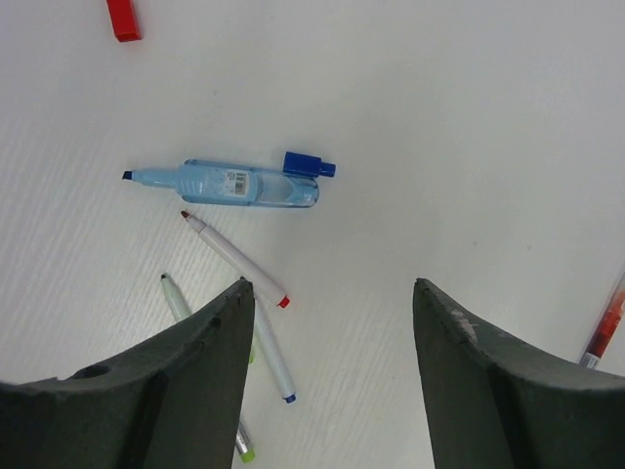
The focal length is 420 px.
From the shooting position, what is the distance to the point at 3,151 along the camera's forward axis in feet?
0.842

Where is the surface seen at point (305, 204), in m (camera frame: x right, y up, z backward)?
(-0.004, 0.019, -0.272)

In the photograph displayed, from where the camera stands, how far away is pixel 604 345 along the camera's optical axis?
1.000 ft

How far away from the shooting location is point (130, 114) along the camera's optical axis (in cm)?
26.5

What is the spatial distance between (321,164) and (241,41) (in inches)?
3.69

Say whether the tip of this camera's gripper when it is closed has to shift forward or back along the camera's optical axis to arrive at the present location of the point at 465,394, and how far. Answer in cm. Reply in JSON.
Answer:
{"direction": "back", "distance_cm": 6.6}

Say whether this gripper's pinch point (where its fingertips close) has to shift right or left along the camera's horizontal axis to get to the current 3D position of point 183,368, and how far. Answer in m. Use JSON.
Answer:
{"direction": "left", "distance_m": 0.032}

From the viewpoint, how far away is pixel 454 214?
292 millimetres

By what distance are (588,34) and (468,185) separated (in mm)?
152

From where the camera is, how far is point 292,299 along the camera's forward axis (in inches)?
10.99

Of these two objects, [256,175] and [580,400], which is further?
[256,175]

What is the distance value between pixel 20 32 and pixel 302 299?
0.760 feet

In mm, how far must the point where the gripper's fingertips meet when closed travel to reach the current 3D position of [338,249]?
134

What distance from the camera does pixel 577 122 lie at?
30.3 centimetres

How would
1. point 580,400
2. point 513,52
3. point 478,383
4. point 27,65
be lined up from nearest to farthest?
point 580,400 < point 478,383 < point 27,65 < point 513,52

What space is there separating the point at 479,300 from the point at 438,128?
125 mm

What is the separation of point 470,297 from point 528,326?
0.172 ft

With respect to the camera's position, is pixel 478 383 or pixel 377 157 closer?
pixel 478 383

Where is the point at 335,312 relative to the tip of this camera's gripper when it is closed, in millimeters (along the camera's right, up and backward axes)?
(8, -33, -134)

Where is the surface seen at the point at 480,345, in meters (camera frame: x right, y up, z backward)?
(0.036, -0.023, -0.087)

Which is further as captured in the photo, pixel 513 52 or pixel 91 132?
pixel 513 52

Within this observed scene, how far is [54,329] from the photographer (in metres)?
0.262

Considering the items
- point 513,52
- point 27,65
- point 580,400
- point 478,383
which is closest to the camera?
point 580,400

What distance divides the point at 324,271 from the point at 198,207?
3.56 inches

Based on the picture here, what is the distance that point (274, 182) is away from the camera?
0.876 ft

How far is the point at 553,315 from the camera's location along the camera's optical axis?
303 millimetres

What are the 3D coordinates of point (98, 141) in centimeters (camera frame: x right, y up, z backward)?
(-12.9, 5.7, -26.3)
